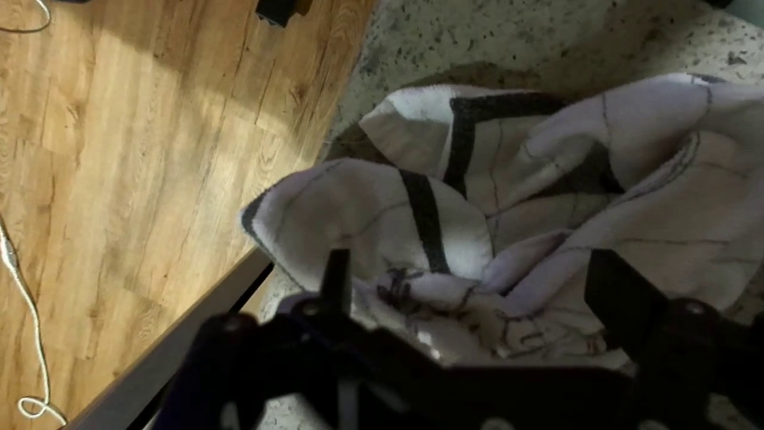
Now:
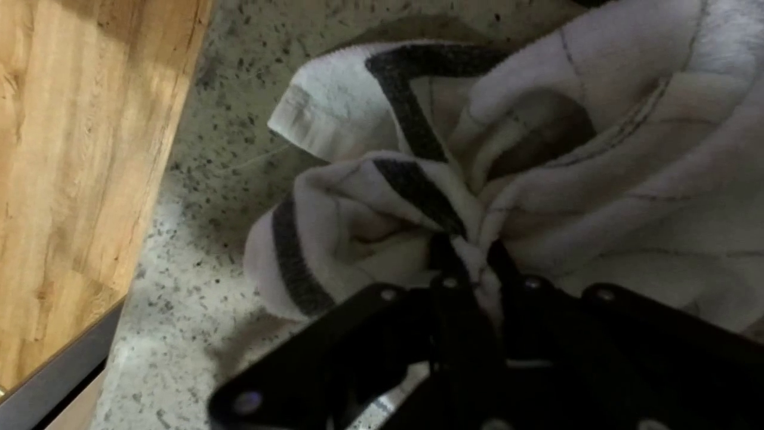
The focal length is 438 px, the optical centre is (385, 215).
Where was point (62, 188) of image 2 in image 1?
[116, 210]
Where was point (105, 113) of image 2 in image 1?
[159, 137]
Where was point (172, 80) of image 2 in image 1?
[221, 104]
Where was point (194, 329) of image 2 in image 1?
hidden
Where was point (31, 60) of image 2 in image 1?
[92, 91]
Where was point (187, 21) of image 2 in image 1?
[236, 49]
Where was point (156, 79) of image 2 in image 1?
[206, 103]
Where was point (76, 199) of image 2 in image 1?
[129, 219]
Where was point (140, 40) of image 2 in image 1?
[192, 68]
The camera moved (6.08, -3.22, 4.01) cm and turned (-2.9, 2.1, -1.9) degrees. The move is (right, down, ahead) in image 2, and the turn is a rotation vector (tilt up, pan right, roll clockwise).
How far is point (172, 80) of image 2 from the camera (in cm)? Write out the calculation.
Same point in image 1: (221, 104)
Lens distortion: small
Corrected for the turn = (221, 104) rotated by (2.9, -2.1, 1.9) degrees = (204, 72)
Shift in x = 204 - 172 = 32 px
Pixels from centre = 204 - 385 = -181 px
Depth = (focal length · move right - pixels from centre · move ahead) / shift = (438 · 6.08 - (-181) · 4.01) / 32 = (2663.04 - (-725.81)) / 32 = 3388.85 / 32 = 105.9 cm
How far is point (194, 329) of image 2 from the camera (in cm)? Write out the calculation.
Same point in image 1: hidden, so can't triangulate
Estimated depth ≈ 23.0 cm
